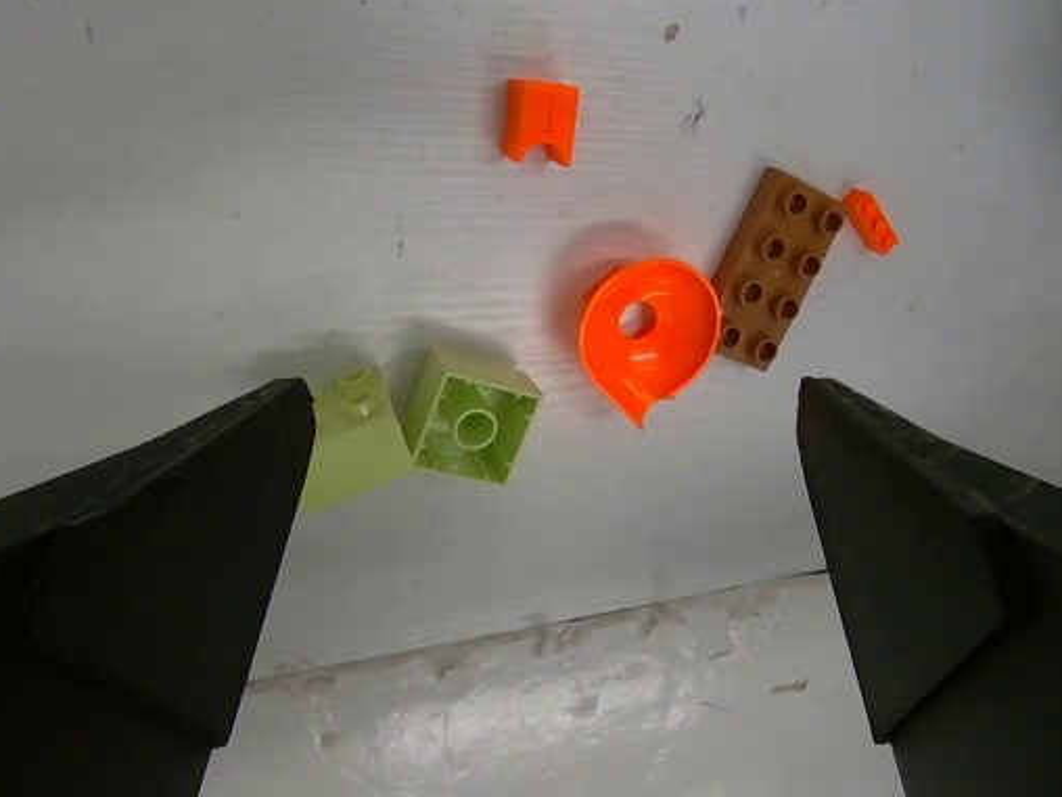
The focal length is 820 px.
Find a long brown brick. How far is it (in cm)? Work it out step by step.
Pixel: (782, 266)
Edge pixels: (719, 352), (812, 186)
Apparent size = sqrt((812 - 719)^2 + (352 - 186)^2) = 190 px
Real size: about 6.2 cm
Distance = focal length * real size / apparent size = 820 * 6.2 / 190 = 26.8 cm
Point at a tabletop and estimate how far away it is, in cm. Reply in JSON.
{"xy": [222, 44], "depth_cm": 20.4}
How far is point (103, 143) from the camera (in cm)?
20.2
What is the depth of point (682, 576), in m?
0.312
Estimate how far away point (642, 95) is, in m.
0.247
